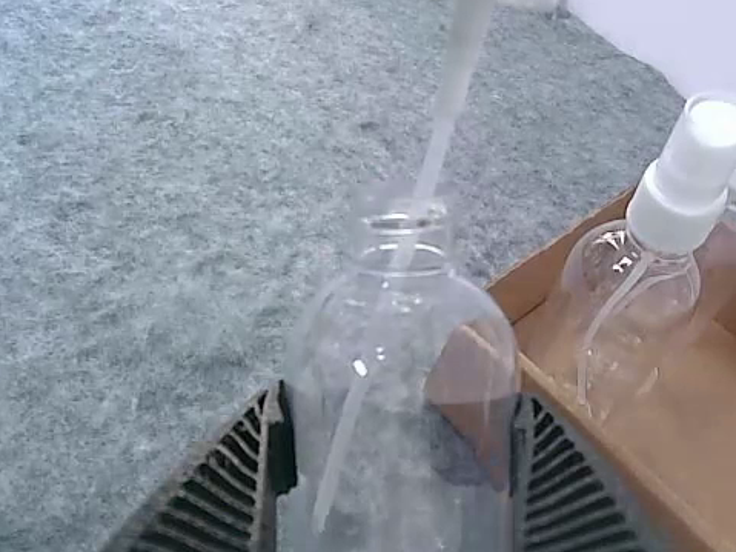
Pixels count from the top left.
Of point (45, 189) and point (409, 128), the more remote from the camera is point (409, 128).
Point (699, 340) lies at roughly 0.303m from the camera.
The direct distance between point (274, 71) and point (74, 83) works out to 0.100m.
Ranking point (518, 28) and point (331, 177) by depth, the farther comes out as point (518, 28).
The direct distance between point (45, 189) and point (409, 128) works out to 0.178m.
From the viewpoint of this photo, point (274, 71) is 0.385m away.
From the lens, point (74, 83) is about 0.353m away.
